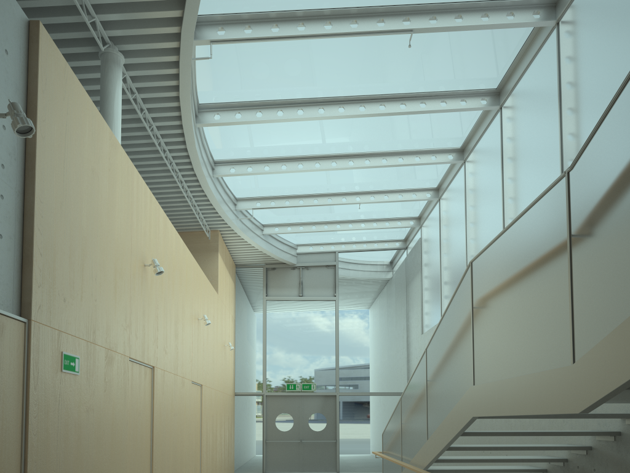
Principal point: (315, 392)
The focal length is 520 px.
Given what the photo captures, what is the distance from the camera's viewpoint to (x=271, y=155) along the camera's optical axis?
9143mm

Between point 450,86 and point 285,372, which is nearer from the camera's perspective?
point 450,86

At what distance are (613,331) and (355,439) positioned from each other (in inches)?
473

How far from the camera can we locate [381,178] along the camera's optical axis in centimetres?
1039

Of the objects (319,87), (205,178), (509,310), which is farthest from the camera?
(205,178)

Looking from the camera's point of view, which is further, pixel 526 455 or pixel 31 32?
pixel 526 455

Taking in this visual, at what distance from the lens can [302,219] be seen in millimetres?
12432

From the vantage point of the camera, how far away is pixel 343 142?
29.1 ft

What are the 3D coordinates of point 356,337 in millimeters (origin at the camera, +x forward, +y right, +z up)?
(14336, 1139, 1516)

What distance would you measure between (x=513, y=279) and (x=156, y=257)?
457 cm

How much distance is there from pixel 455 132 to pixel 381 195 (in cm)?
250

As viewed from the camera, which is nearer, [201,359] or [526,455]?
[526,455]

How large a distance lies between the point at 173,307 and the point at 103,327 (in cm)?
265

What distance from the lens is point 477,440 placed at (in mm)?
8620

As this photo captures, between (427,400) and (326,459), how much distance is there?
872cm

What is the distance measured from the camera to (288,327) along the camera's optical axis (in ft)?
46.9

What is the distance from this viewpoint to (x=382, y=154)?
30.7 ft

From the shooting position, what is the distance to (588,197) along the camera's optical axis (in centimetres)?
250

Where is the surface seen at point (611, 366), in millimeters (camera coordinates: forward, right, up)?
(2281, 1293, 118)

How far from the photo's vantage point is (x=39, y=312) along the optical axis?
11.7 feet

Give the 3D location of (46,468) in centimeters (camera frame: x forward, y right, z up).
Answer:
(366, -188, -53)

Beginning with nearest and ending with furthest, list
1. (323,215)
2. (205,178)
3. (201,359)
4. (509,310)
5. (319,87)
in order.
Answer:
(509,310), (319,87), (205,178), (201,359), (323,215)

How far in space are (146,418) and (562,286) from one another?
15.7ft
